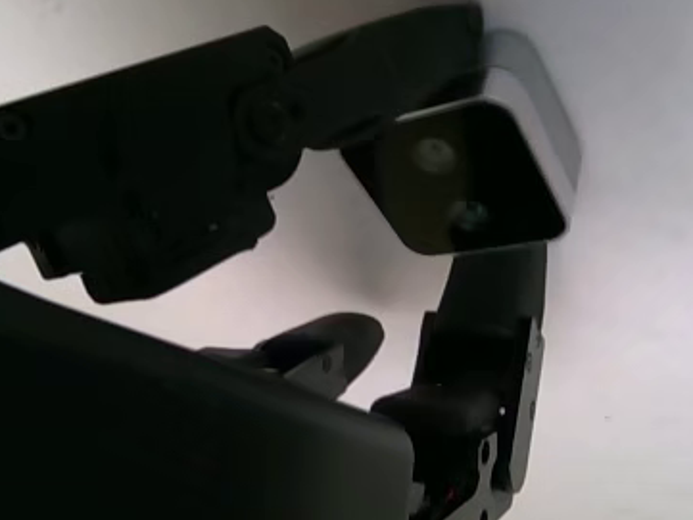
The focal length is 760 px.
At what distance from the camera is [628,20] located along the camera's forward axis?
0.143 m

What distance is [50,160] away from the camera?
0.262 ft

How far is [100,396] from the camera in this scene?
0.202 ft

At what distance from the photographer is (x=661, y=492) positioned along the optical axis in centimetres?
31.7

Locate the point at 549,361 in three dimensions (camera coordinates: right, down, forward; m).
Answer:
(0.068, 0.034, 0.254)

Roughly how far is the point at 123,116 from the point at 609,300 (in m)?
0.171

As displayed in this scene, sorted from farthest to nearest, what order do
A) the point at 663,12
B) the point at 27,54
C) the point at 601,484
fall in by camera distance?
the point at 601,484 > the point at 27,54 > the point at 663,12

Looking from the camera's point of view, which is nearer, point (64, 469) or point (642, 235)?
point (64, 469)

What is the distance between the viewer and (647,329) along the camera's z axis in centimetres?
22.5

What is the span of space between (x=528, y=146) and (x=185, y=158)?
65 mm

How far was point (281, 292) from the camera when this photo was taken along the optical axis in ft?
0.908

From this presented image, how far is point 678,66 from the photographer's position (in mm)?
148

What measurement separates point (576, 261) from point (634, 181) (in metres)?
0.037

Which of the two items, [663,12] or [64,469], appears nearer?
[64,469]

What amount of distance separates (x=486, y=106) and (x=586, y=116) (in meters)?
0.052

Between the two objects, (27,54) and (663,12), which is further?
(27,54)

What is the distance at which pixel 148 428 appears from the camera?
0.064m

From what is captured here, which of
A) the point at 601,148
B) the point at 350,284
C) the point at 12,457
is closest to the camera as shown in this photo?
the point at 12,457

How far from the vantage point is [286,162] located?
0.319 feet

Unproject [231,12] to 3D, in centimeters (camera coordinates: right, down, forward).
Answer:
(-2.7, -5.8, 17.6)

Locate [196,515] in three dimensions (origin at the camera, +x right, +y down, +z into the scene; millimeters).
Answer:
(-13, 23, 68)

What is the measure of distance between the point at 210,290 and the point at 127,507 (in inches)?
9.09
